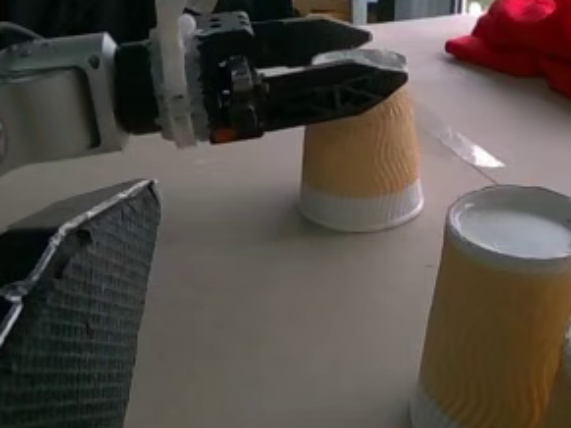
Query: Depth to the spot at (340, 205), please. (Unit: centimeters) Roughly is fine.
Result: 42 centimeters
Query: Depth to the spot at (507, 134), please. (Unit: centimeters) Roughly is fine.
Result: 54 centimeters
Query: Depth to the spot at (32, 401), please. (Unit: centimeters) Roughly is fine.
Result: 7 centimeters
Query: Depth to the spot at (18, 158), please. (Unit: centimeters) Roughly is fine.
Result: 38 centimeters
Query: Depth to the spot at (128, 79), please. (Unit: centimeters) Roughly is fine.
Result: 38 centimeters
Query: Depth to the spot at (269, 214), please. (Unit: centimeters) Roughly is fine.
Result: 44 centimeters
